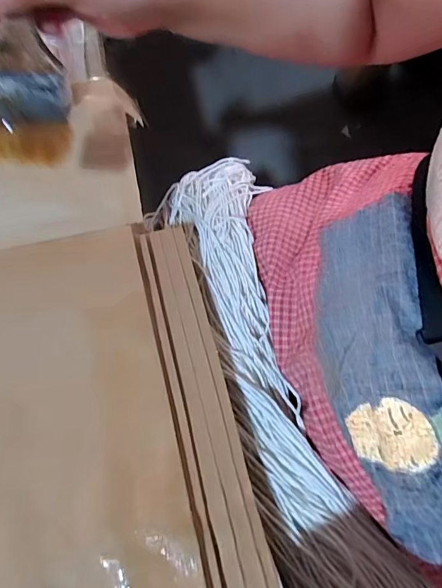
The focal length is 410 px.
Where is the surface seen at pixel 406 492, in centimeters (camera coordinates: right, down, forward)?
(10.9, 11.2, 27.6)

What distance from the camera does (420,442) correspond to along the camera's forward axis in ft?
0.849

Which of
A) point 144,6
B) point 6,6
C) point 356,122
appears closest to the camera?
point 6,6

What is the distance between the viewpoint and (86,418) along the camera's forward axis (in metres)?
0.293

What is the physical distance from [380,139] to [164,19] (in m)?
1.136

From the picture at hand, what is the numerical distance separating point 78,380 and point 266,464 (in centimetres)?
16.7

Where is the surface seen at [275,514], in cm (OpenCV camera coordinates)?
(4.0, 16.4, 36.0)

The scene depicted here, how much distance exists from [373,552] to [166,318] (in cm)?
23.9

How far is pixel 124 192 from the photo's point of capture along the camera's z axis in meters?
0.356

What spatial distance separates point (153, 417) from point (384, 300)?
172mm

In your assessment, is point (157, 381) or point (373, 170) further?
point (373, 170)

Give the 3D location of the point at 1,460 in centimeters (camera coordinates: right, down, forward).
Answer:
(-13.7, 9.8, 27.3)

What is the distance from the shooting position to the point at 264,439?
0.363m

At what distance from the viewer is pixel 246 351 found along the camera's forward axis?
14.58 inches

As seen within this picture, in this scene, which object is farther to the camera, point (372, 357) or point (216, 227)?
point (216, 227)

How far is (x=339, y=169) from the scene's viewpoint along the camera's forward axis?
0.428m

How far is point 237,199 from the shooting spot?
417mm

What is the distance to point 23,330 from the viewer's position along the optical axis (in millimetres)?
300

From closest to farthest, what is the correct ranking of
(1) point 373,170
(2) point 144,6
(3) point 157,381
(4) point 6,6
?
1. (4) point 6,6
2. (2) point 144,6
3. (3) point 157,381
4. (1) point 373,170

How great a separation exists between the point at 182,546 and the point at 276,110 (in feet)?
3.598

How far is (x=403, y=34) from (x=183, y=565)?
379 millimetres

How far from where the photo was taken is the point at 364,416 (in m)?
0.289

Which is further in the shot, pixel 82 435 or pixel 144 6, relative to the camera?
pixel 82 435
